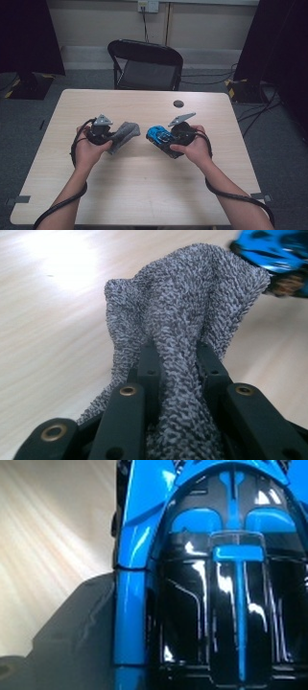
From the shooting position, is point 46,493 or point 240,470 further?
point 46,493

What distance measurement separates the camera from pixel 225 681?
76 millimetres

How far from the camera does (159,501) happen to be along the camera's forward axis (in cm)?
8.6

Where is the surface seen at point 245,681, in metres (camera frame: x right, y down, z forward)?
(0.020, 0.023, 0.075)

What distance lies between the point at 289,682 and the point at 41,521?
0.186 meters

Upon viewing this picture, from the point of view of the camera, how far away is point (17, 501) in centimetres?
23.3

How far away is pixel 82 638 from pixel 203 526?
37 mm

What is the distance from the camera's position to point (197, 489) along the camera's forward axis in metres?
0.087

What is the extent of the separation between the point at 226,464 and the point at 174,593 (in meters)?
0.035

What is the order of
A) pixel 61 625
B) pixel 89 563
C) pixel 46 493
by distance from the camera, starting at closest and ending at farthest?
pixel 61 625, pixel 89 563, pixel 46 493

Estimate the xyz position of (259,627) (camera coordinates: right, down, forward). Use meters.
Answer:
(0.023, 0.011, 0.076)

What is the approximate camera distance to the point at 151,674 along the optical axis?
8.0 cm

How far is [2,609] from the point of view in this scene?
203mm

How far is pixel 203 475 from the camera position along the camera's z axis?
0.087 metres

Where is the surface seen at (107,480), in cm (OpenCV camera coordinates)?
(-2.8, -6.0, 22.9)

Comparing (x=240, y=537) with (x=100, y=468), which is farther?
(x=100, y=468)

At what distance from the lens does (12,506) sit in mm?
232

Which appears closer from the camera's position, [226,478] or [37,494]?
[226,478]

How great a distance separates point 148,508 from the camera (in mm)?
86

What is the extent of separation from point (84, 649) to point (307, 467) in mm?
67

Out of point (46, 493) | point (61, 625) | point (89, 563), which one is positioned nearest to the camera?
point (61, 625)

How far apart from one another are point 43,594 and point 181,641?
0.456 ft
